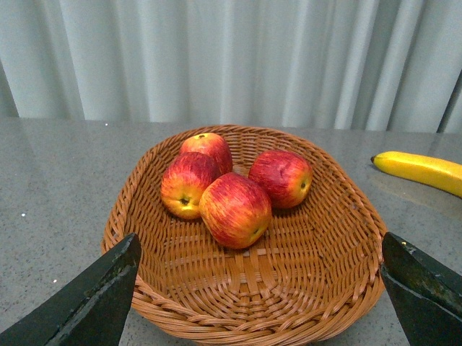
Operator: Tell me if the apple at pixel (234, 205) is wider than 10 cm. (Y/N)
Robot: N
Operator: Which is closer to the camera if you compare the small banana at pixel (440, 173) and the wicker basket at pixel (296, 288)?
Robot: The closer one is the wicker basket.
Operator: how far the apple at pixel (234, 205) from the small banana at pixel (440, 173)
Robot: Roughly 34.4 cm.
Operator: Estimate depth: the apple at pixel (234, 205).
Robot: Close to 25.9 cm.
